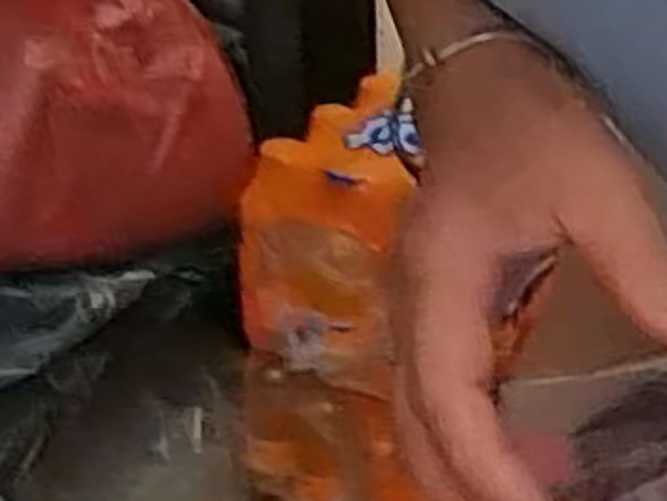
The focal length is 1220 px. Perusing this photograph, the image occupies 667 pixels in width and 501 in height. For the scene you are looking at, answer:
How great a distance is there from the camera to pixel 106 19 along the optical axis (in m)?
0.755

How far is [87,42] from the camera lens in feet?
2.459

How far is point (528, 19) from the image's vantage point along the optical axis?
1.142 feet

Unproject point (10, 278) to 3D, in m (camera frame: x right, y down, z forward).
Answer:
(-0.197, 0.018, 0.762)

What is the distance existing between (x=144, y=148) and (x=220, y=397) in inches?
11.06

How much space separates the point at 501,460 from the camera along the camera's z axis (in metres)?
0.288

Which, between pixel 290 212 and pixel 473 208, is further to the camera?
pixel 290 212

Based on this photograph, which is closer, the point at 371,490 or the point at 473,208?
the point at 473,208

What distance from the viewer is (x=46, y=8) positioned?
2.435ft

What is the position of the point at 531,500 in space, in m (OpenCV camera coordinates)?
(0.048, 0.060, 0.288)

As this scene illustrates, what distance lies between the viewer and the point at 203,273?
0.902 m

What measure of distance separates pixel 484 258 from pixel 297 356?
556 mm

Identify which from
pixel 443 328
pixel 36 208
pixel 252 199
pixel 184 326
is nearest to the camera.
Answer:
pixel 443 328

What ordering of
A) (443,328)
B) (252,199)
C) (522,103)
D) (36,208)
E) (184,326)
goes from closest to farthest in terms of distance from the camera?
(443,328) → (522,103) → (36,208) → (252,199) → (184,326)

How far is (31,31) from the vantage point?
0.745 meters

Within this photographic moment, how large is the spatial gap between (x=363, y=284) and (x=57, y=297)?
197 millimetres

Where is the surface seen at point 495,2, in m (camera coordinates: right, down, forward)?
(0.047, -0.071, 0.353)

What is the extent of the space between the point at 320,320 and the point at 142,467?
0.261 meters

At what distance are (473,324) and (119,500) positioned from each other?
727mm

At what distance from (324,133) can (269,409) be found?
0.765ft

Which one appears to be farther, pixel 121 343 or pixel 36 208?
pixel 121 343

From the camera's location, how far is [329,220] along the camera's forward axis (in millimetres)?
792

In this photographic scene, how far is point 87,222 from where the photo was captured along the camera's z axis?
77.7 centimetres
